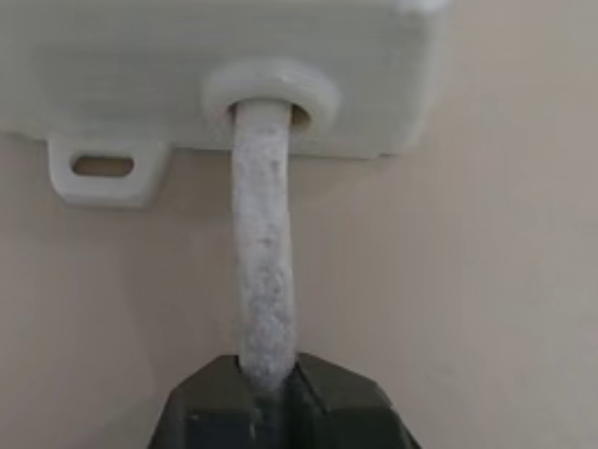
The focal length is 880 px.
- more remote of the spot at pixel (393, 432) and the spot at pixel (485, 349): spot at pixel (485, 349)
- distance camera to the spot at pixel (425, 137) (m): 0.119
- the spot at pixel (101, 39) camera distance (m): 0.097
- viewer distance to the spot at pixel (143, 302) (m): 0.113
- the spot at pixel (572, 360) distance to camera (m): 0.108
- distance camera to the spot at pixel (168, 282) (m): 0.114
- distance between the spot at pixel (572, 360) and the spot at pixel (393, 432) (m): 0.040
